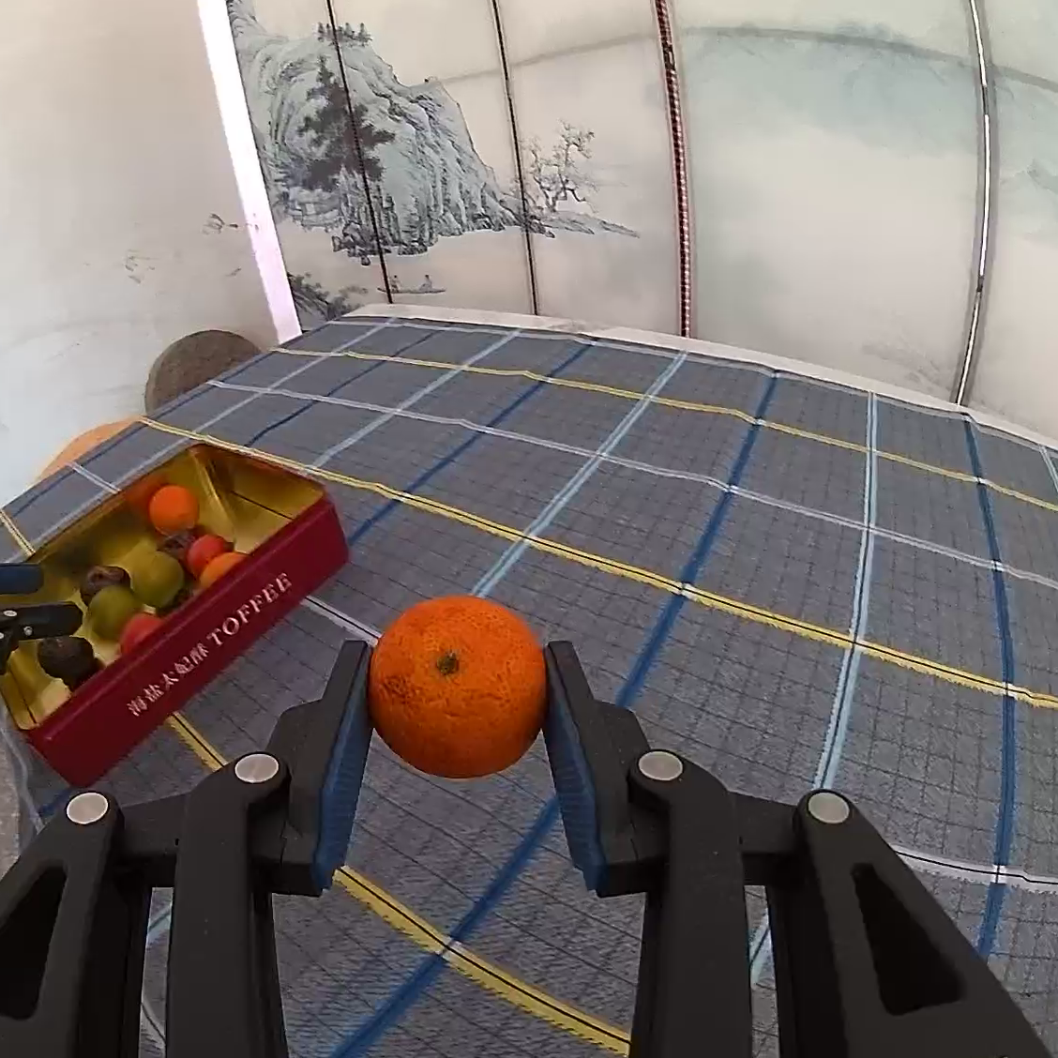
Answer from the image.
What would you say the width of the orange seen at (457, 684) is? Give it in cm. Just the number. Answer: 3.3
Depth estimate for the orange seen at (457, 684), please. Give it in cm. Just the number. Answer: 9.9
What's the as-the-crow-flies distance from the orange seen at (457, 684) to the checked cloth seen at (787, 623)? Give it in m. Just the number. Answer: 0.246
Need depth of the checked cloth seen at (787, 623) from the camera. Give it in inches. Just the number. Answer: 10.5
